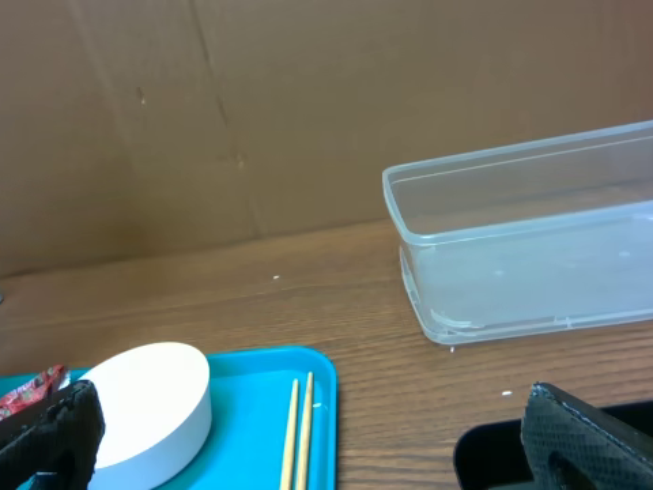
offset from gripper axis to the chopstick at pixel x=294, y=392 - left: 1.4 cm and down: 18.4 cm
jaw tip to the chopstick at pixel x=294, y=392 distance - 27.1 cm
